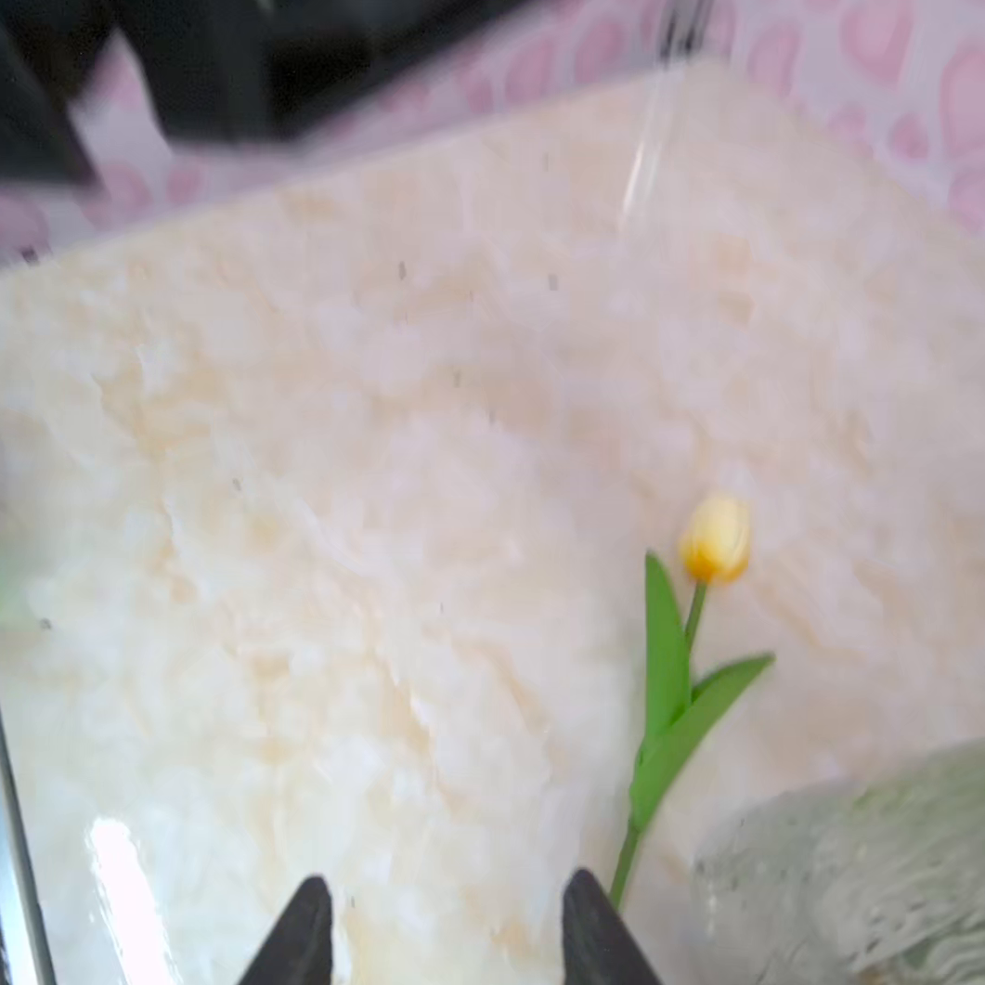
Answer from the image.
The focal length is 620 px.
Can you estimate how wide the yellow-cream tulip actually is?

approximately 3.2 centimetres

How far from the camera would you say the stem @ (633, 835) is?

approximately 26.4 centimetres

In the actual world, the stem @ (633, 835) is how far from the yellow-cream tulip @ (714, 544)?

approximately 13.2 centimetres

